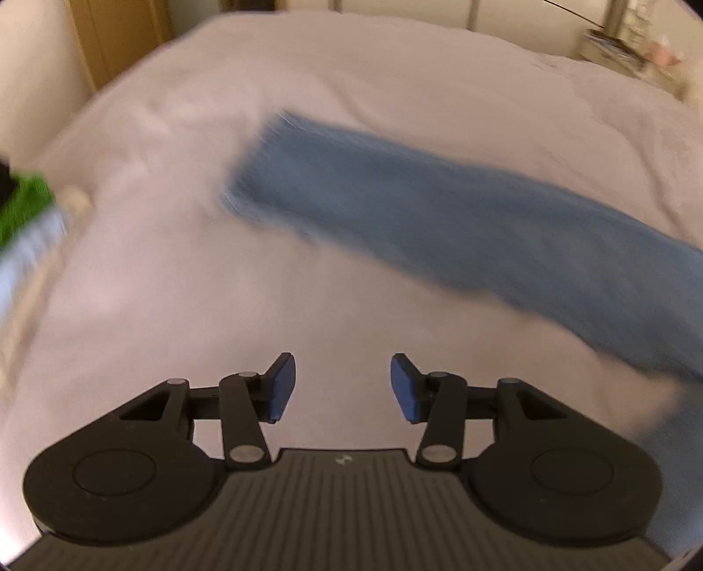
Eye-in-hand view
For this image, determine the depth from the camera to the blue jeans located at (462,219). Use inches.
13.1
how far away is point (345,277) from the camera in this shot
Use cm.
28.4
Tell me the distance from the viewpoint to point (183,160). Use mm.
332
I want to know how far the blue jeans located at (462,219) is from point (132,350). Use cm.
34.2
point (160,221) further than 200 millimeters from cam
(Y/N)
Y
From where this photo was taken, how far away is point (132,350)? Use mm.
224
